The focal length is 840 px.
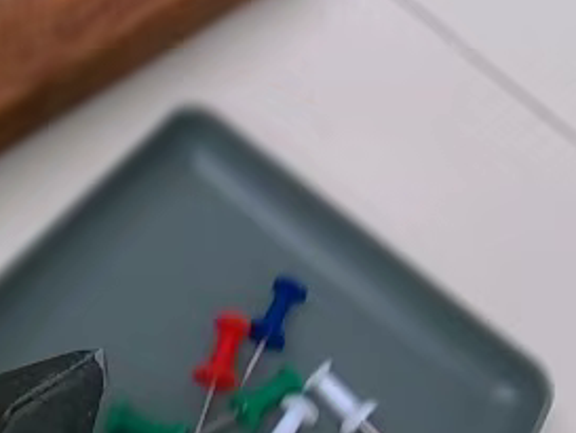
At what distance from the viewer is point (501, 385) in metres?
0.189

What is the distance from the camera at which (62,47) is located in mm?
164

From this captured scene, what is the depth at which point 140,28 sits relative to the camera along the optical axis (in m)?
0.180

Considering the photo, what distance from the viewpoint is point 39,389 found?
8.2 cm

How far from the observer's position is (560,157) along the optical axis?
0.249m

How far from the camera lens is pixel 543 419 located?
7.12 inches

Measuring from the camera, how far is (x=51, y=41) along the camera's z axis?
16.3 cm

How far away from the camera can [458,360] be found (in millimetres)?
192
